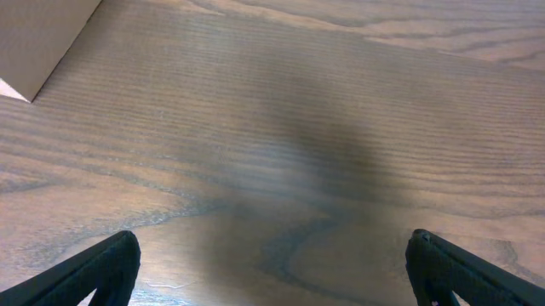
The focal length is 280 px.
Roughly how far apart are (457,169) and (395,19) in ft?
0.55

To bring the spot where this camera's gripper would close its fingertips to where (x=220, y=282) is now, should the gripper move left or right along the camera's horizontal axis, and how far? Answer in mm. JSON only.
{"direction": "left", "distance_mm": 31}

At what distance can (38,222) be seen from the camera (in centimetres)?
17.4

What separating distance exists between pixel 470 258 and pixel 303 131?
156 millimetres

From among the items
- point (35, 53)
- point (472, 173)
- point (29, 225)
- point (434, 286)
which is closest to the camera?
point (434, 286)

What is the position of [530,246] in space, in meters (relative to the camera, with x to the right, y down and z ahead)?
(0.194, 0.070, 0.204)

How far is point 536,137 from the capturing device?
0.803ft

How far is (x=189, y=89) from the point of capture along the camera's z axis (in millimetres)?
225

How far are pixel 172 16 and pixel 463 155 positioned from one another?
284 mm

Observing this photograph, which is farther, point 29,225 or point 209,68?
point 209,68

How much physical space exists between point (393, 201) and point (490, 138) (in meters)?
0.12

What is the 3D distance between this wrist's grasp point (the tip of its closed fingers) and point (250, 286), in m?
0.09

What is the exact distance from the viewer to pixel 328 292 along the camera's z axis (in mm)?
177

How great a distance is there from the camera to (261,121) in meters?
0.22

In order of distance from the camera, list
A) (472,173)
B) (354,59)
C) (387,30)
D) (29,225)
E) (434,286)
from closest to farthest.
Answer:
(434,286) → (29,225) → (472,173) → (354,59) → (387,30)

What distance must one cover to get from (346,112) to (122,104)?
180mm

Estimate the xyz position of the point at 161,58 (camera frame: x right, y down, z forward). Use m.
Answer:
(-0.092, -0.080, 0.234)

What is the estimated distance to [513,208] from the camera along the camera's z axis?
0.21 meters

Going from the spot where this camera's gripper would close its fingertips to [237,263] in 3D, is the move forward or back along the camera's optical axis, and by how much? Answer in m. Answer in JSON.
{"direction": "forward", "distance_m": 0.083}

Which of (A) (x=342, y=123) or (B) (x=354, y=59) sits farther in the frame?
(B) (x=354, y=59)

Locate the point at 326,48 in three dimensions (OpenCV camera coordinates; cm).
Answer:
(5.3, -9.7, 25.8)

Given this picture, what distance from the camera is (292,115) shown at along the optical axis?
0.23m

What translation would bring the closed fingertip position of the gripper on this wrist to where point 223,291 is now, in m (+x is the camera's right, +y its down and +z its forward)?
(-0.029, 0.052, 0.076)

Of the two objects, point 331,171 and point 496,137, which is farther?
point 496,137

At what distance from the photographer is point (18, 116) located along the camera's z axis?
0.656ft

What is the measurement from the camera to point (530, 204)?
218 mm

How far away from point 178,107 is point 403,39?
227 millimetres
